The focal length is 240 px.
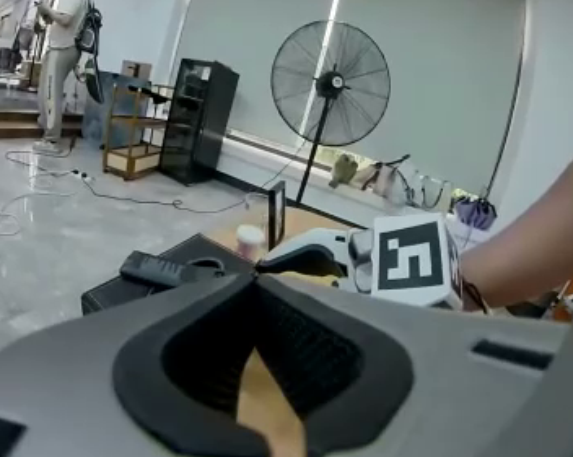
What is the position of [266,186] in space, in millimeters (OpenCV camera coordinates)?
(-186, -386, 2266)

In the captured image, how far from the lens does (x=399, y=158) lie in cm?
202.1

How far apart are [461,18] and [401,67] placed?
758 millimetres

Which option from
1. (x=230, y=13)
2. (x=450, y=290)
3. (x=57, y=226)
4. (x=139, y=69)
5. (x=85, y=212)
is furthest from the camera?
(x=139, y=69)

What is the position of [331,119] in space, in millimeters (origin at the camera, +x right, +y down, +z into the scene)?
(308, -693, 1497)

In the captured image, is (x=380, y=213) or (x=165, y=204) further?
(x=380, y=213)

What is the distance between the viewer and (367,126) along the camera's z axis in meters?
1.454

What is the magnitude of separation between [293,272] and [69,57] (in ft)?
7.652

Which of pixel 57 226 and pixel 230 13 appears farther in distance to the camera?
pixel 230 13

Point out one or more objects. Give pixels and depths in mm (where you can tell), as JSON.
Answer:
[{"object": "remote", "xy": [163, 269]}, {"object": "standing fan", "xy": [329, 85], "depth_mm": 1342}, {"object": "small pale cup", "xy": [249, 233], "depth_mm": 501}]

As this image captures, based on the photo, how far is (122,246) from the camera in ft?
3.508

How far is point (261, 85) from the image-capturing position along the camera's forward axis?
211.1 cm

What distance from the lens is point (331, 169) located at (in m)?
2.161

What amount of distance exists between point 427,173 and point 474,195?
480mm

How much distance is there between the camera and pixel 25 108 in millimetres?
1604

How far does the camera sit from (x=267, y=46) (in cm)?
194.4

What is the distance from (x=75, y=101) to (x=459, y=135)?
4243 millimetres

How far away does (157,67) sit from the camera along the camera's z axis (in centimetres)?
212.0
